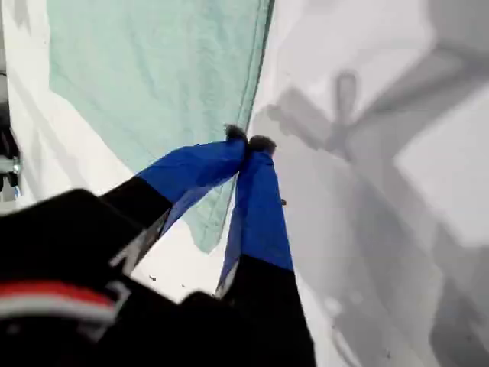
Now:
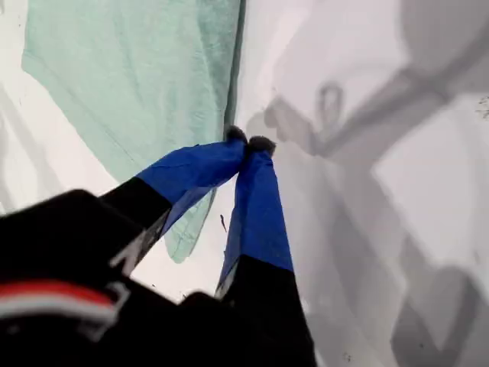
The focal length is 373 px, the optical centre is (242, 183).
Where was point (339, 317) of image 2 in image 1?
[373, 314]
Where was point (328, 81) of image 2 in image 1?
[342, 69]
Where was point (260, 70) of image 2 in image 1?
[270, 64]
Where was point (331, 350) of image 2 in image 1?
[368, 349]
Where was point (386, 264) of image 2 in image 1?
[418, 256]
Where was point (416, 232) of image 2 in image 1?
[448, 220]
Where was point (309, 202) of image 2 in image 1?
[332, 195]
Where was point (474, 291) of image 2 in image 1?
out of view
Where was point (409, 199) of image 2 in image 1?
[436, 184]
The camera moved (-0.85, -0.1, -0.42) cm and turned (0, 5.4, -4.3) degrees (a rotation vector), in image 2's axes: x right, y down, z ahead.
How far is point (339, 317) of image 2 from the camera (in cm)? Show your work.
Match in image 1: (373, 314)
Lens distortion: small
With the camera's turn undone = (373, 314) rotated by (0, -5.4, 4.3) degrees = (325, 318)
Disparity in x = 325 - 339 = -14 px
Pixels from centre = 325 - 242 = 83 px
Depth = (focal length × move right - pixels from centre × move ahead) / disparity = (373 × (-0.85) - 83 × (-0.42)) / (-14) = (-317.05 - (-34.86)) / (-14) = -282.19 / (-14) = 20.2 cm
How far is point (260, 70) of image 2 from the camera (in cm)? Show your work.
Match in image 1: (270, 64)
Lens distortion: small
With the camera's turn undone = (270, 64) rotated by (0, -5.4, 4.3) degrees = (244, 66)
Disparity in x = 244 - 260 = -16 px
Pixels from centre = 244 - 242 = 2 px
Depth = (focal length × move right - pixels from centre × move ahead) / disparity = (373 × (-0.85) - 2 × (-0.42)) / (-16) = (-317.05 - (-0.84)) / (-16) = -316.21 / (-16) = 19.8 cm
